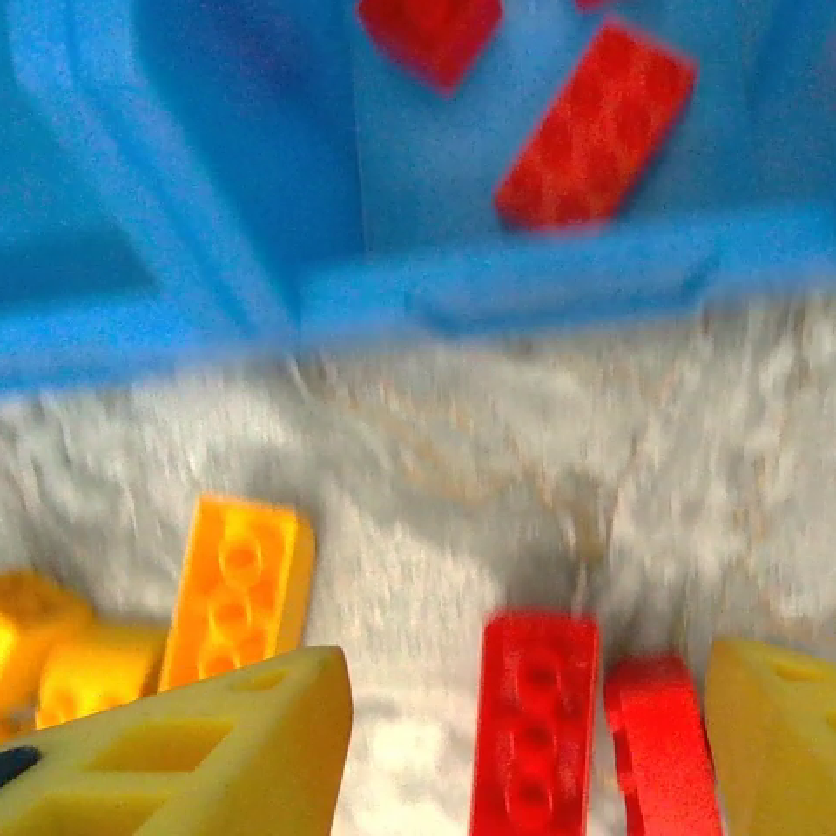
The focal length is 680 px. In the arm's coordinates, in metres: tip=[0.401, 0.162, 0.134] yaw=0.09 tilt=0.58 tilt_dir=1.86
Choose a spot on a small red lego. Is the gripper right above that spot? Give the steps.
Small red lego: pixel (540, 653)
Going straight down, the gripper lands at: (576, 583)
Gap right in the picture ≈ -0.008 m
Gap up in the picture ≈ -0.016 m
Picture right, in the arm's axes = (cos(yaw), sin(yaw)) = (cos(0.09), sin(0.09)) = (0.996, 0.090)
Picture up, in the arm's axes = (-sin(yaw), cos(yaw)) = (-0.090, 0.996)
Move = gap right × picture right + gap up × picture up = -0.008 × (0.996, 0.090) + (-0.016) × (-0.090, 0.996) = (-0.007, -0.017) m
Goal = tip + move = (0.401, 0.162) + (-0.007, -0.017) = (0.394, 0.145) m
Distance to move = √((-0.007)² + (-0.017)²) = 0.018 m
Lined up (within 0.02 m)? 0.018 < 0.02, so yes
